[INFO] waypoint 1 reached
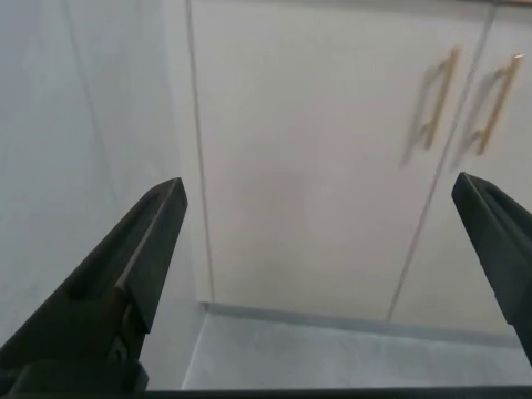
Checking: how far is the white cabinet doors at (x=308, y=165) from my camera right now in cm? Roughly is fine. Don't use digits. Sixty centimetres.
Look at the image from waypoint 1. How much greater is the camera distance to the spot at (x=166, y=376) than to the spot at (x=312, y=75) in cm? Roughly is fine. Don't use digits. Seventeen centimetres.
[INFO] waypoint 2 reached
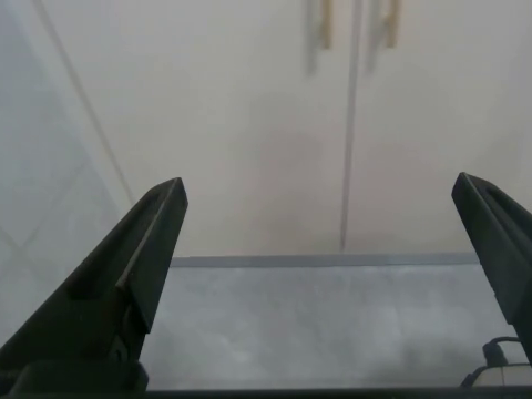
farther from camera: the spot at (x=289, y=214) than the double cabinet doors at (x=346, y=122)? Yes.
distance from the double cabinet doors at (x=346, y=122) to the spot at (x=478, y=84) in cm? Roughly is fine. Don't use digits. Twenty centimetres.
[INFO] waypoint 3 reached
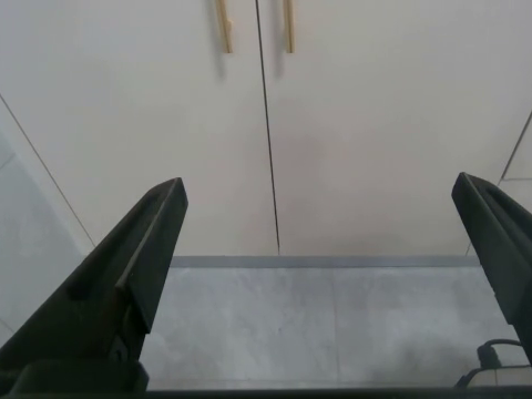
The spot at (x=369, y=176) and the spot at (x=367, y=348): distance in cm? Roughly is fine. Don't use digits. Thirty-six centimetres.
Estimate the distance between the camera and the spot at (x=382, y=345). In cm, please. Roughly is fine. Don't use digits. Seventy-two centimetres.
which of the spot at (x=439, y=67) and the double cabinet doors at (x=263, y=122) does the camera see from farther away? The double cabinet doors at (x=263, y=122).
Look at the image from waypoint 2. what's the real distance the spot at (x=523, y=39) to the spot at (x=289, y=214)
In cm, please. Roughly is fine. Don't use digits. Forty-six centimetres.
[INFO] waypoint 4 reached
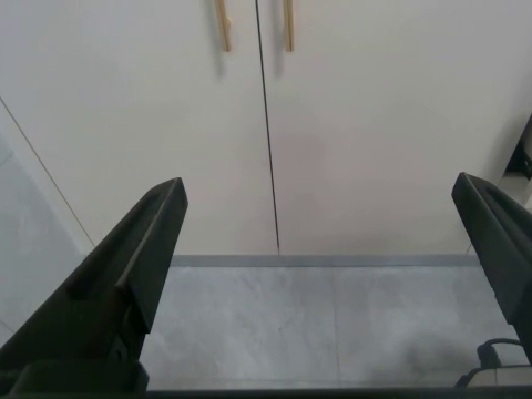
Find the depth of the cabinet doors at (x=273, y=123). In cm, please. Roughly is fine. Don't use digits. Fifty-six centimetres.
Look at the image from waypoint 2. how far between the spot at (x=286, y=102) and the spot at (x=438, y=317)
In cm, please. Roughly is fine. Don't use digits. Fifty-seven centimetres.
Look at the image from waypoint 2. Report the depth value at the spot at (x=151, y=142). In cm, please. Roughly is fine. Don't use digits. Sixty centimetres.
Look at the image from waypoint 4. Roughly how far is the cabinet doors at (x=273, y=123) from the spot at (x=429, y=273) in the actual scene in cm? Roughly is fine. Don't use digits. Fifty-six centimetres.
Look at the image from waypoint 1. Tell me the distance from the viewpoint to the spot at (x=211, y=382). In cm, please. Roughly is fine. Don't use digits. Seventy-nine centimetres.
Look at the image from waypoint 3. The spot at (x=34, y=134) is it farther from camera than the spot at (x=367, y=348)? No.
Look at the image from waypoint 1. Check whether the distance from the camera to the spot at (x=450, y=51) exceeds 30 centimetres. Yes.
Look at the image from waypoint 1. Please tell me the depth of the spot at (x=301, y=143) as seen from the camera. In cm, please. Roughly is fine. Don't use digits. Fifty-seven centimetres.
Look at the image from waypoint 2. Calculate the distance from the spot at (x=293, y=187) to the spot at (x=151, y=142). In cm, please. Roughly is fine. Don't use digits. Twenty-five centimetres.
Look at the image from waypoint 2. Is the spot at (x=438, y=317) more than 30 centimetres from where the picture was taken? Yes.
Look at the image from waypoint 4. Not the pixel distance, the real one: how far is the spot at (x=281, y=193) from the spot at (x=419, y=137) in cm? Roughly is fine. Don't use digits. Twenty-six centimetres.
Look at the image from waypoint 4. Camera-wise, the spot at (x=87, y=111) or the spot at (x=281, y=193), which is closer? The spot at (x=87, y=111).
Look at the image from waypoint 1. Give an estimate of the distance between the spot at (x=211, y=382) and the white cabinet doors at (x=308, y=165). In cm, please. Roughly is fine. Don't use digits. Fifty-three centimetres.
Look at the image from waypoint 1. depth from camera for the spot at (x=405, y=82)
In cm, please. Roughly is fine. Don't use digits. Fifty centimetres.
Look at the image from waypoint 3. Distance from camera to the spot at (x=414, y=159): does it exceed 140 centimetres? No.
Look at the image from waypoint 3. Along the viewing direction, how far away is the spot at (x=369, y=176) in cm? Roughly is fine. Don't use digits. Sixty-three centimetres.
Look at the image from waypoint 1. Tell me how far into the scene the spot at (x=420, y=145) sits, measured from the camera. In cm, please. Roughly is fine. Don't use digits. Fifty-five centimetres.
